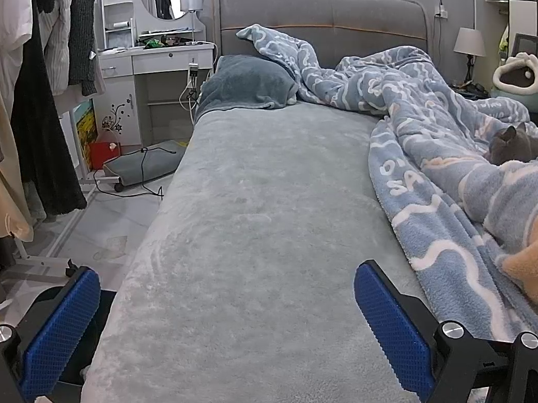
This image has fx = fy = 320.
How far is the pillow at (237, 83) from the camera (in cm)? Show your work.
Actual size ≈ 37.5 cm
Edge pixels: (201, 90), (290, 75)
Size in the image = √((290 - 201)² + (90 - 75)²) = 90 px
Distance = focal length × actual size / size in the image = 320 × 37.5 / 90 = 133.3 cm
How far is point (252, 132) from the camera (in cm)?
89.6
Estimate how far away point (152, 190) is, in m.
1.550
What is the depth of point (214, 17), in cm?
177.8
